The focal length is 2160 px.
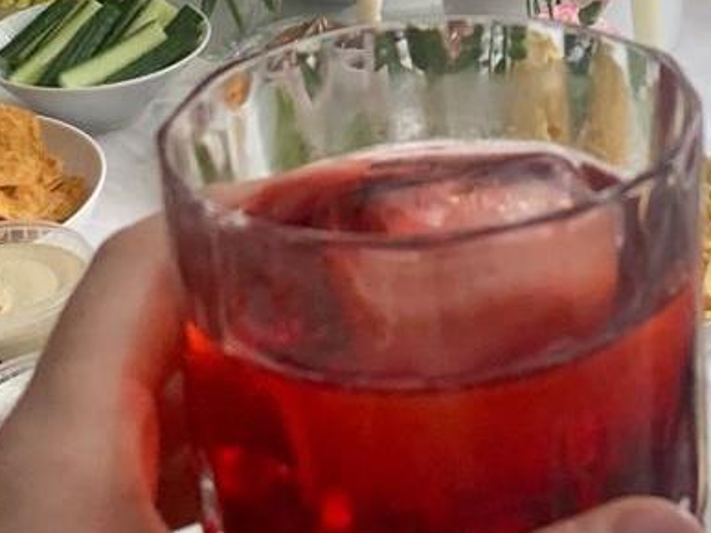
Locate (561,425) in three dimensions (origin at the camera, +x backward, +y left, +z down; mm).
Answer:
(-499, -48, 37)

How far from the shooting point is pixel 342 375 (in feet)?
1.63

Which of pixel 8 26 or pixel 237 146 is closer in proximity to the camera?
pixel 237 146

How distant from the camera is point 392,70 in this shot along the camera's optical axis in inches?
23.4

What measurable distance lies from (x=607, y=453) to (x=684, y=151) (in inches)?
3.0

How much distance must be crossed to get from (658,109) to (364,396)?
0.12 meters

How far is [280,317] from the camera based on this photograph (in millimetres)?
505

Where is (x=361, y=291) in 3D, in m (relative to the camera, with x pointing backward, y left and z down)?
(-0.49, 0.00, 0.01)

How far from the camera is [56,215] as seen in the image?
1.30m

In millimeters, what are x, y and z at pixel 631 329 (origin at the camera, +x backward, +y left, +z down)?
(-507, -65, 15)

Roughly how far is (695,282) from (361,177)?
0.30ft

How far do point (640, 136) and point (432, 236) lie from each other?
0.35 feet

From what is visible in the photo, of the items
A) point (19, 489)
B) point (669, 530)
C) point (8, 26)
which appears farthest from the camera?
point (8, 26)

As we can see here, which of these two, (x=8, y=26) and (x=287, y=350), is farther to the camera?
(x=8, y=26)

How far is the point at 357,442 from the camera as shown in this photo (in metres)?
0.50

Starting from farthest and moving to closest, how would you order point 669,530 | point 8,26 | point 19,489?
1. point 8,26
2. point 19,489
3. point 669,530

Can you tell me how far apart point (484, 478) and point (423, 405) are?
0.02 meters

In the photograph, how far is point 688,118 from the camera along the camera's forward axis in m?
0.54

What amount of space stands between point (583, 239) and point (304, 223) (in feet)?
0.29

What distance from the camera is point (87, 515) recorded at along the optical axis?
56 centimetres

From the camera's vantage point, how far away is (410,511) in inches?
19.8

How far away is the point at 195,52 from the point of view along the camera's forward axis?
1467mm

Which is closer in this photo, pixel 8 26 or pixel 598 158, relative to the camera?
pixel 598 158
